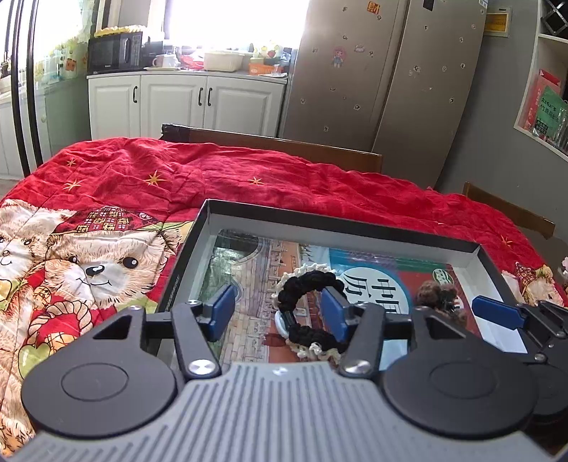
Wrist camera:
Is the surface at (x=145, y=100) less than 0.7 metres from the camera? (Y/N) N
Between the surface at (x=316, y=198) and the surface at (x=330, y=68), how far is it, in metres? My estimate is 0.959 metres.
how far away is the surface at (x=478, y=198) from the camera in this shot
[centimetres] It's 54.5 centimetres away.
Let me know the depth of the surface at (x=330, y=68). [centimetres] It's about 99.9 centimetres away.
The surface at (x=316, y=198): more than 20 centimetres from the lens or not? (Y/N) Y
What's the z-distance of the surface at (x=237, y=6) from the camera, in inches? It's about 53.7 inches away.
